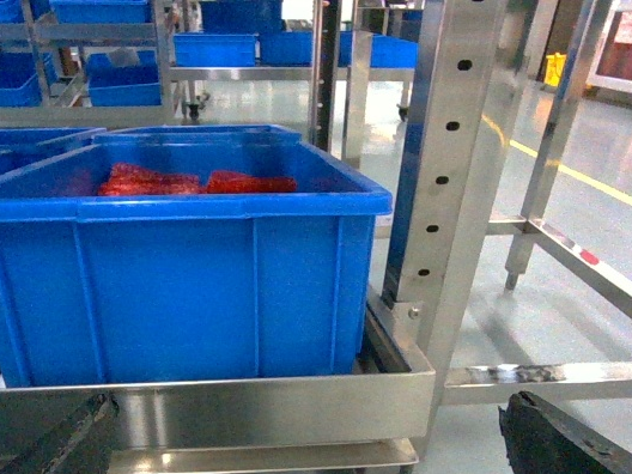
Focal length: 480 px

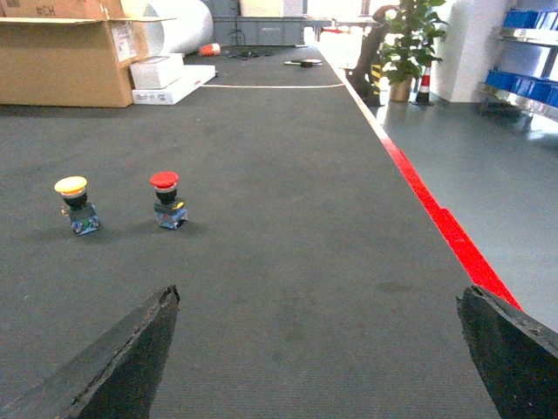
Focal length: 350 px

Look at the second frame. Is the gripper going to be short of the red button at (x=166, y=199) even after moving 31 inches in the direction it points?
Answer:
no
